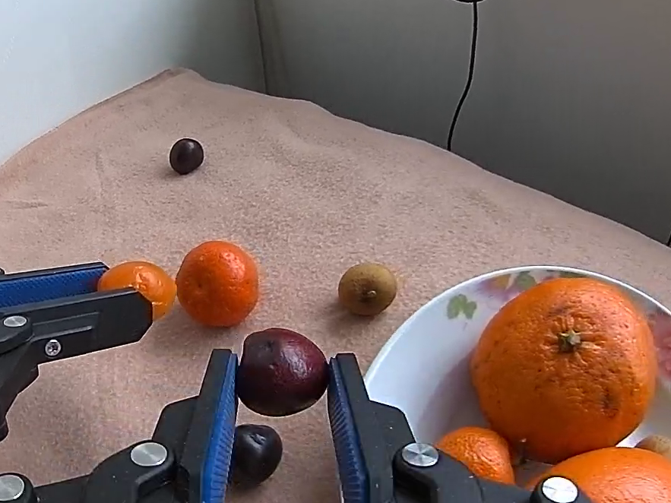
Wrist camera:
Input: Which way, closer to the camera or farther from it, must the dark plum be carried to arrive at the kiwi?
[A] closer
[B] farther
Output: B
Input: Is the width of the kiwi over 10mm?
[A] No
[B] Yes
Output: B
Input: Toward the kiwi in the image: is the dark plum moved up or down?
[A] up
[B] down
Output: A
